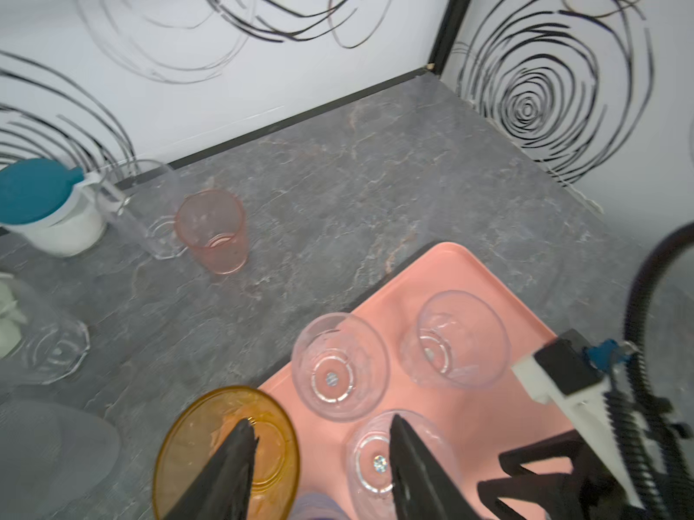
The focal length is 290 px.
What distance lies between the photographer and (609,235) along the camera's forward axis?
0.475 meters

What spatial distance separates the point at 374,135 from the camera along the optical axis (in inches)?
20.32

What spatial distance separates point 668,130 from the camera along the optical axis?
44.0 cm

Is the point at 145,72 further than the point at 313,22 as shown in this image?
No

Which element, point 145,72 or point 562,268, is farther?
point 562,268

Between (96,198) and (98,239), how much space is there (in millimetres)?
57

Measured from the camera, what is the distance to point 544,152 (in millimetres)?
577

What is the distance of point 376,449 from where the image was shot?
29.8 cm

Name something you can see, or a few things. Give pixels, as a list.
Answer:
- amber glass [192,443]
- pink tumbler [216,234]
- lone clear glass [59,347]

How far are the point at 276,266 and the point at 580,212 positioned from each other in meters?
0.477

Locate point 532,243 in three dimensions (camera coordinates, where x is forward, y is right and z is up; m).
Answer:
(0.450, 0.267, 0.022)

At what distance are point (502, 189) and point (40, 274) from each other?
0.662 meters

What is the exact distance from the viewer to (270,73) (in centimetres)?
46.4

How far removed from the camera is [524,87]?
0.560 metres

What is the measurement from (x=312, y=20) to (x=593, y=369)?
1.712 ft

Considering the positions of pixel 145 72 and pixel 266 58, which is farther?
pixel 266 58

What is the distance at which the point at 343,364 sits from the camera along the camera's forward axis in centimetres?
33.0

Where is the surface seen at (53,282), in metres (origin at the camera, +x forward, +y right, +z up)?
(0.328, -0.362, -0.026)
